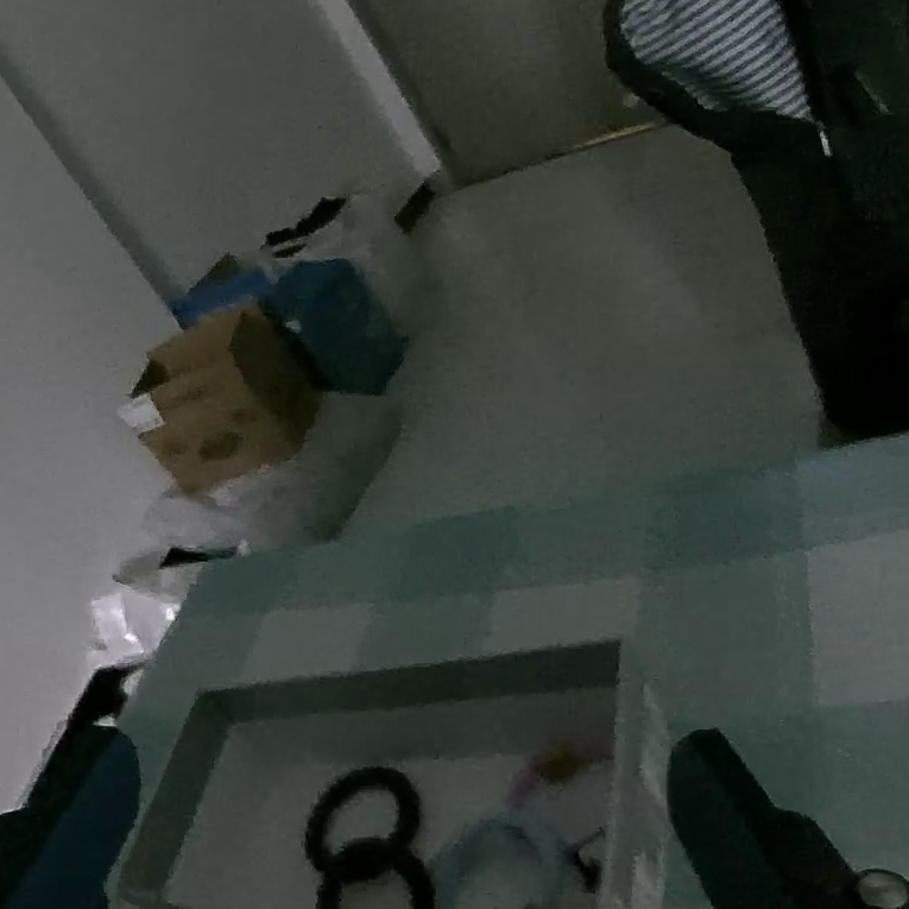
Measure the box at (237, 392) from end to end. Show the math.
Actual size ≈ 30.6 cm
Endpoints: (147, 446), (298, 357)
Size in pixels = sqrt((298 - 147)^2 + (446 - 357)^2) = 175 px
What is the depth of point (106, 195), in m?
1.262
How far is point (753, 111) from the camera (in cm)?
33.5
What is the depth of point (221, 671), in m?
0.397
